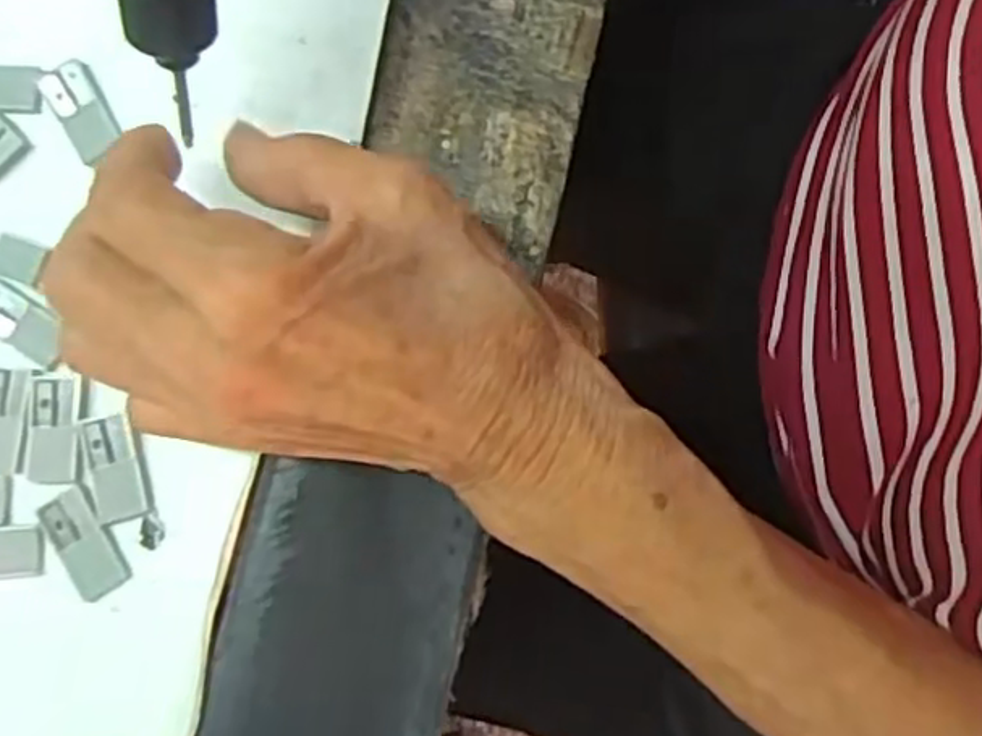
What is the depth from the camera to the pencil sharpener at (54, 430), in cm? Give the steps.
Edges: (51, 375), (51, 484)
True span across the line of sight ~ 2.8 cm
Span in the image = 484 - 375 = 109 px
Focal length ~ 990 px
Depth = focal length * true span / span in the image = 990 * 2.8 / 109 = 25.4 cm
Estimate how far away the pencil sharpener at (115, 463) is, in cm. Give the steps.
Edges: (100, 417), (126, 522)
True span across the line of sight ~ 2.8 cm
Span in the image = sqrt((126 - 100)**2 + (522 - 417)**2) = 108 px
Depth = focal length * true span / span in the image = 990 * 2.8 / 108 = 25.7 cm
